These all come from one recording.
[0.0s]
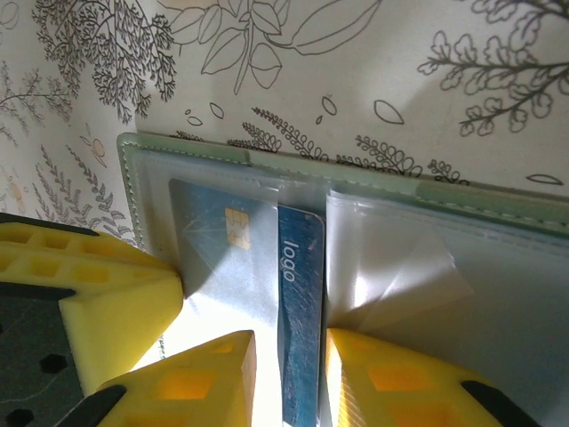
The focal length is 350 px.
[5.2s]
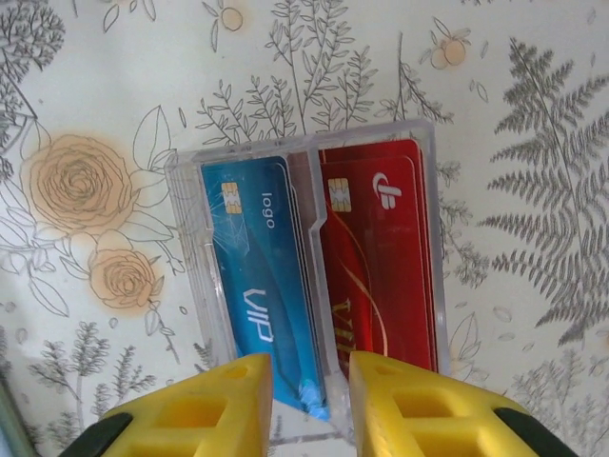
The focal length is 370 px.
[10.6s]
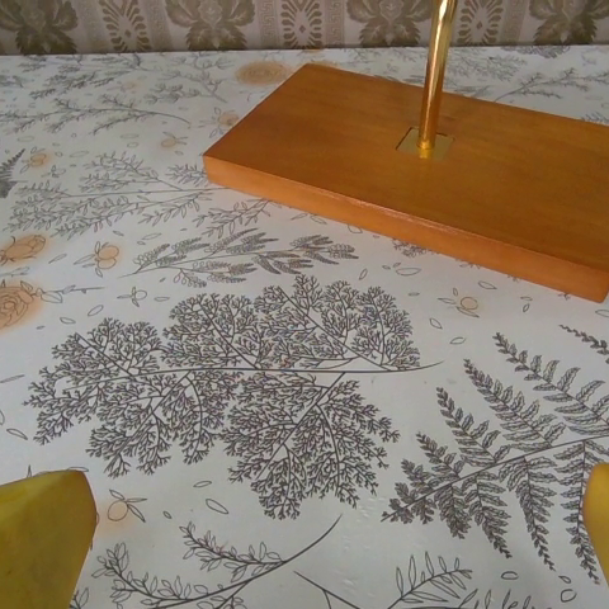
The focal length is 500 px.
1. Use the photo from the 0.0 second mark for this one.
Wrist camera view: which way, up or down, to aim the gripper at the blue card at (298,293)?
I'd say up.
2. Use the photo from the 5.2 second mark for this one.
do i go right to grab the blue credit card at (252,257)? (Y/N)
N
